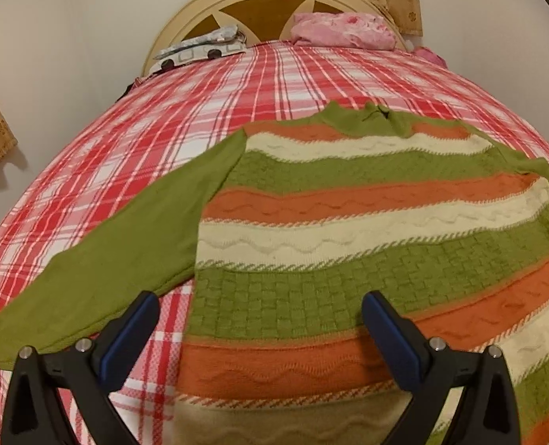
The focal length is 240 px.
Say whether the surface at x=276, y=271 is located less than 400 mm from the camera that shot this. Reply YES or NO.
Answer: YES
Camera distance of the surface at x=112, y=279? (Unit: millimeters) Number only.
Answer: 172
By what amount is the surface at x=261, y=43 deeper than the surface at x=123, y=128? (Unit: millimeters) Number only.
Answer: 766
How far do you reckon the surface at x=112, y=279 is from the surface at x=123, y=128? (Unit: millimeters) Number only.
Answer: 443
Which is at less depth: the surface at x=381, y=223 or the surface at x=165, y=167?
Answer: surface at x=381, y=223
